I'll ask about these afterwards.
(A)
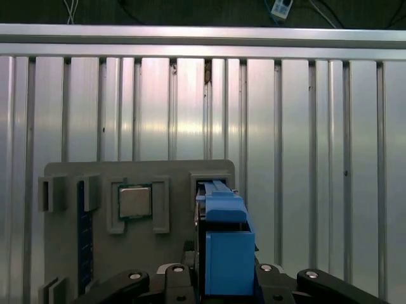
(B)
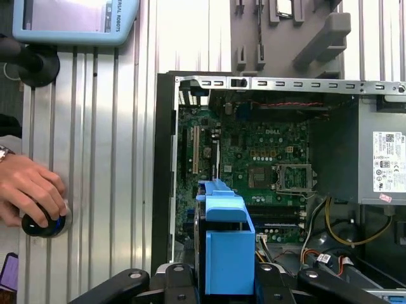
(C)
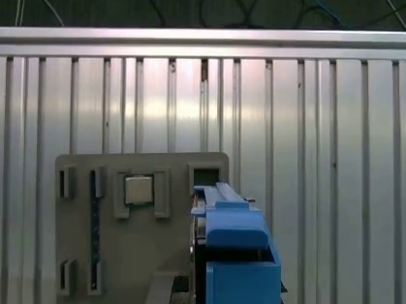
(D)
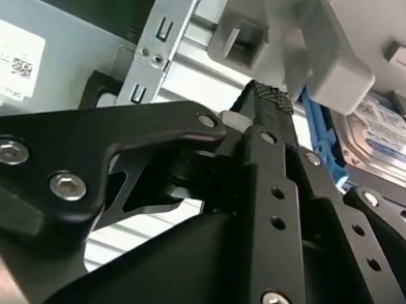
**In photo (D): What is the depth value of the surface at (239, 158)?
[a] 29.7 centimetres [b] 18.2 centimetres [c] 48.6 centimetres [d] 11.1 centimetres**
[d]

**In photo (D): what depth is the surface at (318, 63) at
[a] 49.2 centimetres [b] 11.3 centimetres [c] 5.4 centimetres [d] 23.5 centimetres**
[d]

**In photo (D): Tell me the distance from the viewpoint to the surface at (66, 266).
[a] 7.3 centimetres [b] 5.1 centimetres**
[a]

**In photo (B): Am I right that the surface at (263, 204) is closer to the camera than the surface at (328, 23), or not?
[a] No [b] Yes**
[a]

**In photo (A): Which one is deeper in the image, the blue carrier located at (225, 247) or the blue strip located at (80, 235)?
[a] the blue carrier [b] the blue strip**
[b]

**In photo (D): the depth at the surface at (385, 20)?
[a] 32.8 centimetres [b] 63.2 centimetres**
[a]

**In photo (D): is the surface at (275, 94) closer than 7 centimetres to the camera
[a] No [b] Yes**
[a]

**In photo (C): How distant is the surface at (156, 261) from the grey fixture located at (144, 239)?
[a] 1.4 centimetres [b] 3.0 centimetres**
[b]

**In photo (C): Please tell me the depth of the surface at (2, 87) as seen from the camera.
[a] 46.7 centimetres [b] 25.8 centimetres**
[a]

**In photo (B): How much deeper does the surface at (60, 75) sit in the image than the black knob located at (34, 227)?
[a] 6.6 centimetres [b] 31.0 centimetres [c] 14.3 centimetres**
[a]

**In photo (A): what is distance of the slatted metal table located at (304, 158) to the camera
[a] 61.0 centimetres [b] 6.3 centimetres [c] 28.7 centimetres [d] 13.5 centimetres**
[c]

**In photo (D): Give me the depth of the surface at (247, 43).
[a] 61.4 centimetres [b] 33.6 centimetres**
[b]

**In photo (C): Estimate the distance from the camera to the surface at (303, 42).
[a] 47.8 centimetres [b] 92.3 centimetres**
[a]

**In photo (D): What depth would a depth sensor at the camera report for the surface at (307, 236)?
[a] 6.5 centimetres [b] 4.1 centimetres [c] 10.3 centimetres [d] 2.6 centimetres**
[c]

